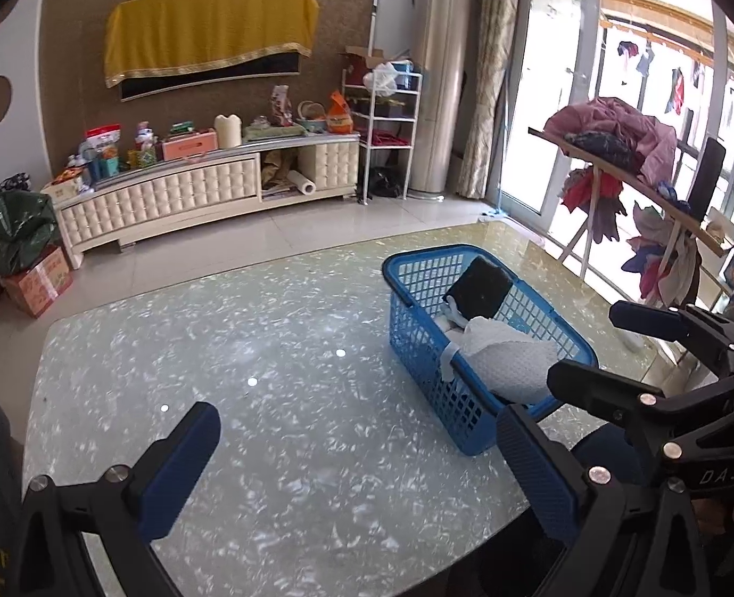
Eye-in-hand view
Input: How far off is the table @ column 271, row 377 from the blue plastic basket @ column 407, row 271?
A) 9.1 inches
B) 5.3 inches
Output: A
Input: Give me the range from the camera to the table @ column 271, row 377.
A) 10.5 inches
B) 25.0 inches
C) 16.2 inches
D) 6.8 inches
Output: C
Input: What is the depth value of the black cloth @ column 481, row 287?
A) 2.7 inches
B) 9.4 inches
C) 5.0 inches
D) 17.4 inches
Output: D
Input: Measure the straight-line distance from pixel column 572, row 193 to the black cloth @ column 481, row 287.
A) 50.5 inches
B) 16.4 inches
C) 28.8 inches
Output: C
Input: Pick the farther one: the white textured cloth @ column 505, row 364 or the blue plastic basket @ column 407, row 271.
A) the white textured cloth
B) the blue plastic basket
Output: B
